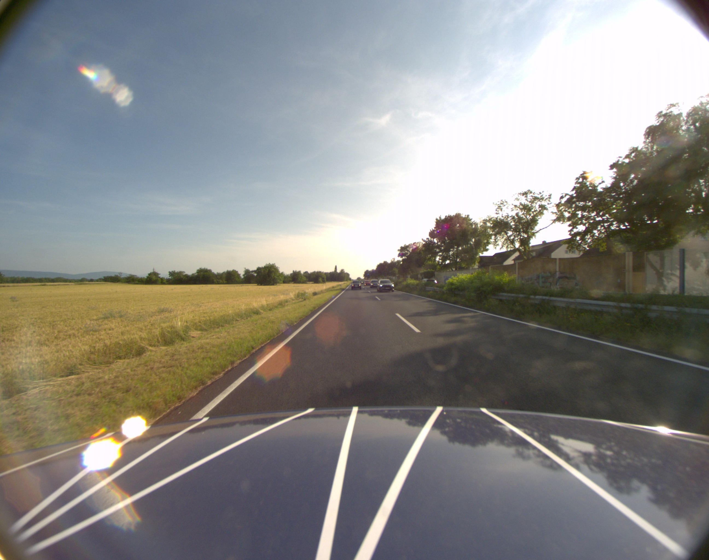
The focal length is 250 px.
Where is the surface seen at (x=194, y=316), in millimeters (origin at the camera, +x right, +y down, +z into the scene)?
(-9086, 1909, 13972)

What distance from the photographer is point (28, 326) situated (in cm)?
1187

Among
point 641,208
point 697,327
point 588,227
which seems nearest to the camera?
point 697,327

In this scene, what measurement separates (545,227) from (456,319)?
1341 inches

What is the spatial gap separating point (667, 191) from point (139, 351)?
32027mm

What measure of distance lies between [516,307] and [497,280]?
1.97m

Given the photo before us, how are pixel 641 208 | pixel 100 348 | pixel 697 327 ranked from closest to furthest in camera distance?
pixel 697 327
pixel 100 348
pixel 641 208

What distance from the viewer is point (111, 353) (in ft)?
24.6

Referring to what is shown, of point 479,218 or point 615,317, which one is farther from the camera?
point 479,218

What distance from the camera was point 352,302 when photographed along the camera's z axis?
18987mm

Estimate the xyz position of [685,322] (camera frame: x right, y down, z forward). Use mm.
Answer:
(7153, 856, 5395)

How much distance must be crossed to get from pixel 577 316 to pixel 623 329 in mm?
1612

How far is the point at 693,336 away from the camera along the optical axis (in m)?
5.14

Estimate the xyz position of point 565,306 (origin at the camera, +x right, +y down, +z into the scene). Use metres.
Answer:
(7.18, 0.82, 8.55)

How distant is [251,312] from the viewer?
16.9m

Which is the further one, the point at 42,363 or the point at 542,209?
the point at 542,209

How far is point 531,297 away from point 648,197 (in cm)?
1770

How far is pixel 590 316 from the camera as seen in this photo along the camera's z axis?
7.42 meters

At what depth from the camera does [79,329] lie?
10693mm

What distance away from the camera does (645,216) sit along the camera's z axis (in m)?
19.1

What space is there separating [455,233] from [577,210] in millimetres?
28908

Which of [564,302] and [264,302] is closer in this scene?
[564,302]

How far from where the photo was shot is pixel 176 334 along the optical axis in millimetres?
9913
